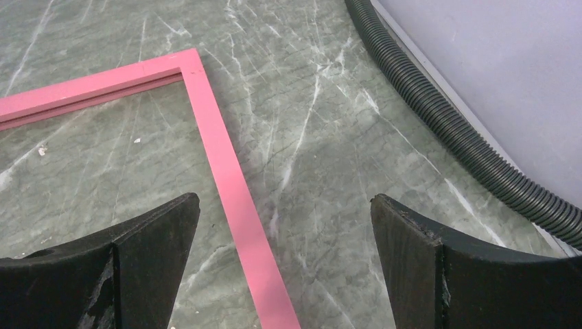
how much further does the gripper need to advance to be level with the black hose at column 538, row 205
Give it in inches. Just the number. 1.1
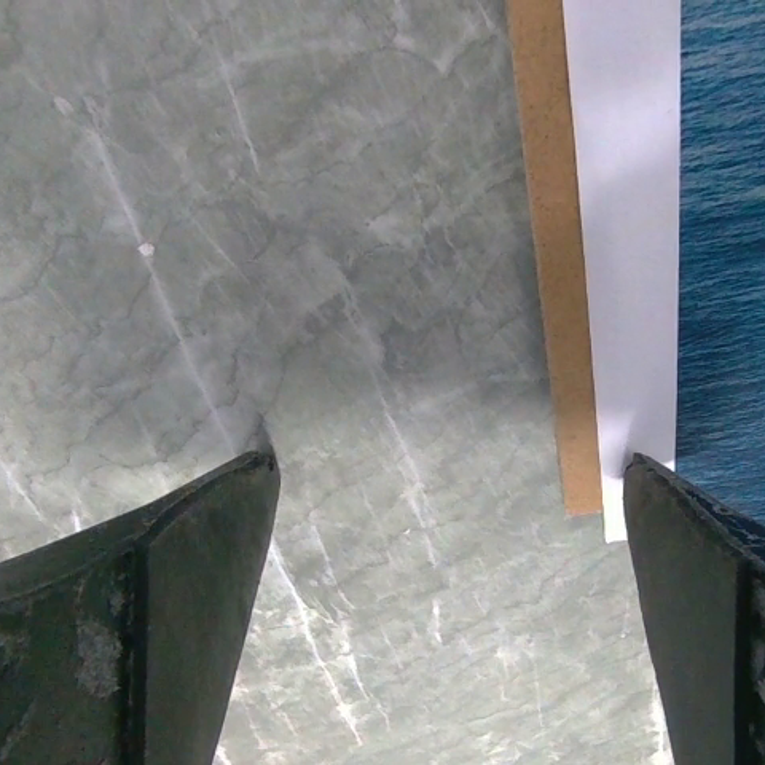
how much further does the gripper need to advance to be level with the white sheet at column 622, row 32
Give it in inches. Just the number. 1.0
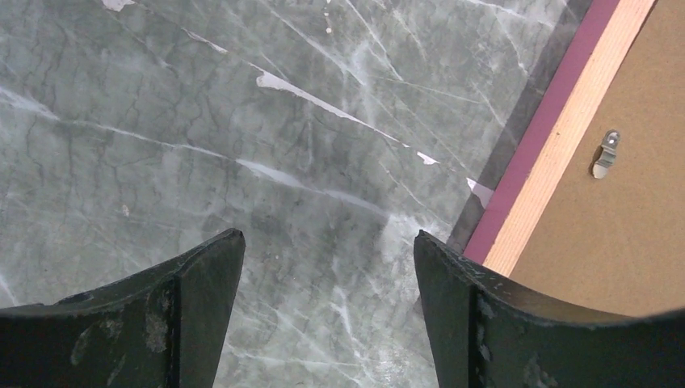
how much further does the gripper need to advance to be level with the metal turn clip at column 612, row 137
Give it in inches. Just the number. 2.0
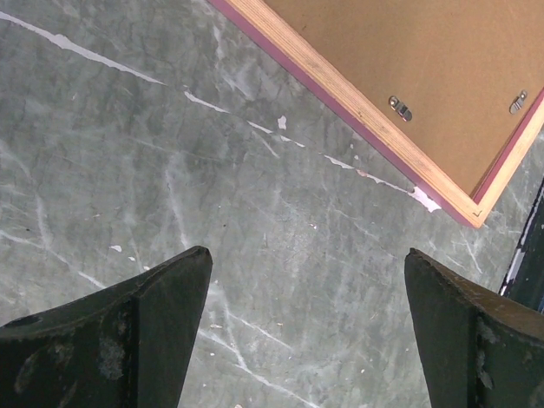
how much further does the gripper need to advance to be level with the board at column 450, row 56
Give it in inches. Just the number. 7.2
